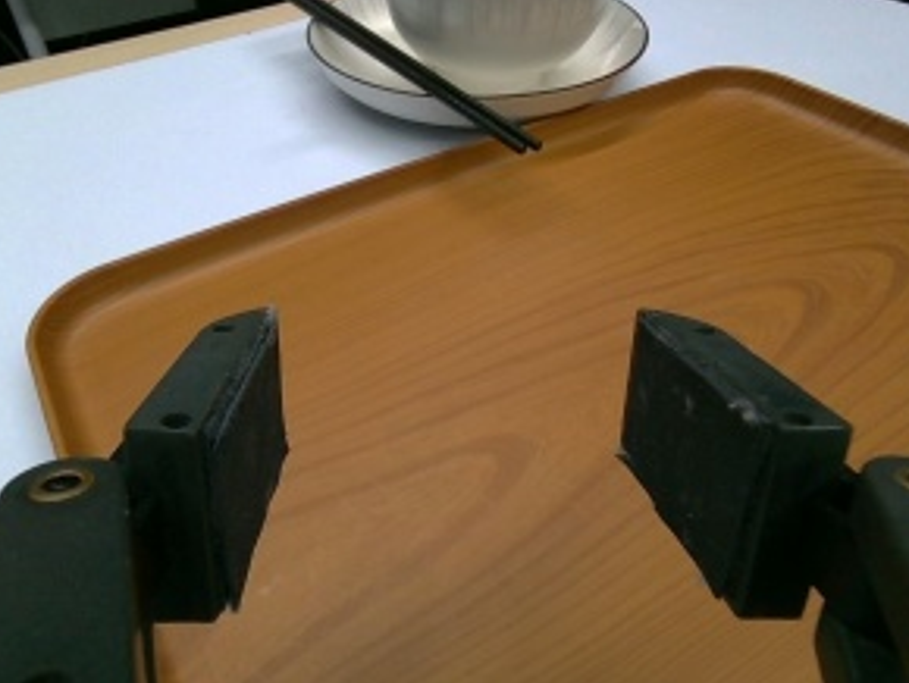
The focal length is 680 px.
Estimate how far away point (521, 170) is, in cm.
30.9
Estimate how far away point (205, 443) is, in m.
0.073
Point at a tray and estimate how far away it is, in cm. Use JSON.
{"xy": [481, 603], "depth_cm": 16.7}
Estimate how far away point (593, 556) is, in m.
0.176
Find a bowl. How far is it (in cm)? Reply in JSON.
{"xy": [503, 29], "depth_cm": 30.4}
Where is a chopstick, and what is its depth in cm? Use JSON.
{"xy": [499, 123], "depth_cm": 27.9}
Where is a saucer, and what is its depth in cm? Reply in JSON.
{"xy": [562, 86], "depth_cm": 34.3}
